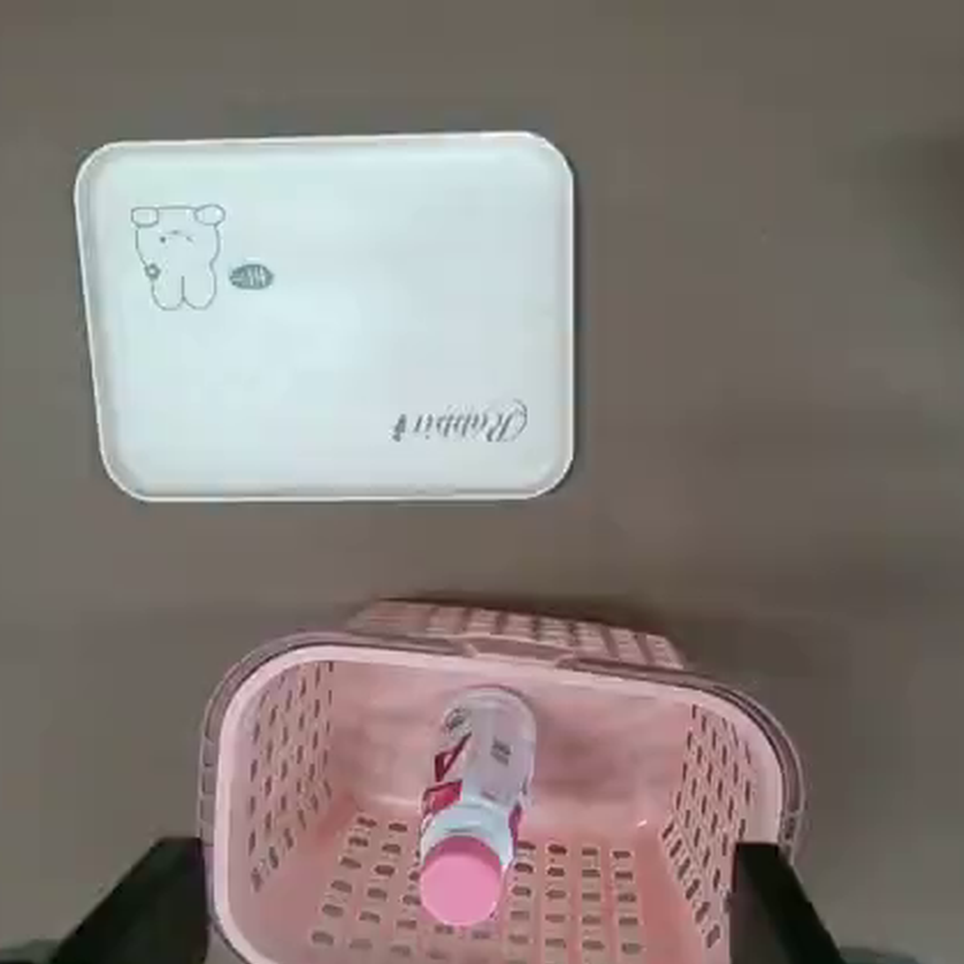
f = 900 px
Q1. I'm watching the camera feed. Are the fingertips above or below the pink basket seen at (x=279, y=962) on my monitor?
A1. above

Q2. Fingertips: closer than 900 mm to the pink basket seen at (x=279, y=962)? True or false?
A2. true

